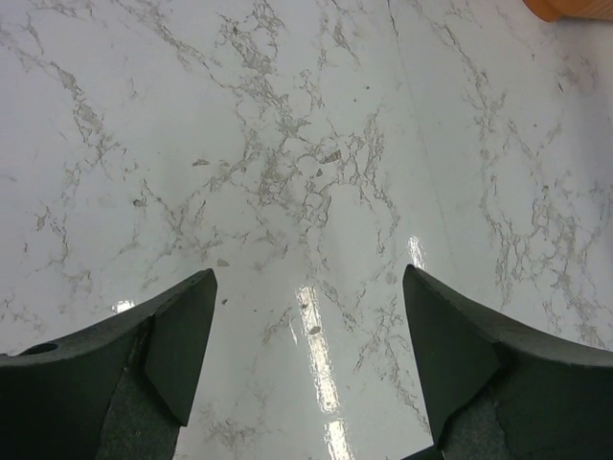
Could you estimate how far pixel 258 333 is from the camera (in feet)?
1.077

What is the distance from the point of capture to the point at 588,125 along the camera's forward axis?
0.501 meters

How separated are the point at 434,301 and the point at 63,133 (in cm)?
32.2

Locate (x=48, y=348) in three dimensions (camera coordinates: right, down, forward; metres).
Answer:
(-0.053, 0.024, 0.075)

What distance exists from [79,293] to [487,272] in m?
0.395

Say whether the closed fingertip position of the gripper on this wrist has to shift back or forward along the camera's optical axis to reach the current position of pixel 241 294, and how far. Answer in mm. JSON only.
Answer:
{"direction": "forward", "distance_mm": 179}

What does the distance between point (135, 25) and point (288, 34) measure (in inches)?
5.65

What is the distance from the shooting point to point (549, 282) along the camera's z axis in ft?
1.443

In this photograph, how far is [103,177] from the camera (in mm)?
308

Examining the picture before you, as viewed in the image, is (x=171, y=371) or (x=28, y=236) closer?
(x=171, y=371)

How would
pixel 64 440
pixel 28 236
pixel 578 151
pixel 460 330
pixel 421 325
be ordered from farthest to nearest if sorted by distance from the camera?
pixel 578 151 > pixel 28 236 > pixel 421 325 > pixel 460 330 > pixel 64 440

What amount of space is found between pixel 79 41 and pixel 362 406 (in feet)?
1.343

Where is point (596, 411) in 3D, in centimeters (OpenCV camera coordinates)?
(4.0, 2.5, 5.2)

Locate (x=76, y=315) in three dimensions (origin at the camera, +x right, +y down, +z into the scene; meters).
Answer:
(-0.183, 0.065, 0.288)

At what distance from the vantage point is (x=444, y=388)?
10.3 cm

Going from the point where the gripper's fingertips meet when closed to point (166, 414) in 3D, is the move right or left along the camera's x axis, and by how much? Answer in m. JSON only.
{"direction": "left", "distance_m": 0.037}

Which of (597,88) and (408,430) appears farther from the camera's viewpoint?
(597,88)

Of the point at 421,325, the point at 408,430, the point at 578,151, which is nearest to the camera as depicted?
the point at 421,325

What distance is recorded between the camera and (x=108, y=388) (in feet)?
0.235

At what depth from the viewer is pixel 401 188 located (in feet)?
1.294

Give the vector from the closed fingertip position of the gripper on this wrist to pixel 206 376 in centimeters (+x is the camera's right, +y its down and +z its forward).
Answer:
(-8.6, 10.2, 16.1)

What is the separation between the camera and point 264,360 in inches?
12.86

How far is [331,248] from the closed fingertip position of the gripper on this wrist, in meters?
0.212

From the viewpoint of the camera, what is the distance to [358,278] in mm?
365

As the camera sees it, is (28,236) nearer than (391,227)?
Yes

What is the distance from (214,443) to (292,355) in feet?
0.309

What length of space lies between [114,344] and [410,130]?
0.387m
